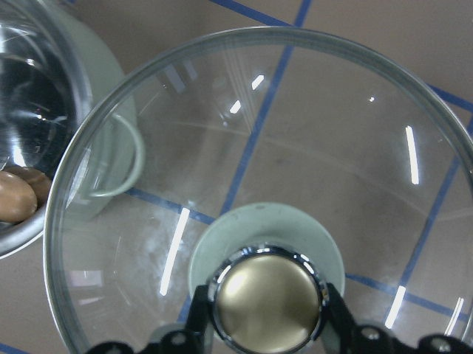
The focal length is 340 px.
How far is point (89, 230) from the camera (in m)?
0.358
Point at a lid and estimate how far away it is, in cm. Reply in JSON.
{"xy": [301, 119], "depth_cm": 38.1}
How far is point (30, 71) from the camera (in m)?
0.337
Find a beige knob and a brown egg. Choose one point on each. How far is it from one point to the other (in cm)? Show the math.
Beige knob: at (267, 300), depth: about 13.6 cm
Brown egg: at (18, 203), depth: about 32.5 cm
Difference across the image: about 22.4 cm
Depth difference = 32.5 - 13.6 = 18.9 cm
Straight-line distance = sqrt(difference across the image^2 + depth difference^2) = sqrt(22.4^2 + 18.9^2) = 29.3 cm
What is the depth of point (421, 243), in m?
0.416
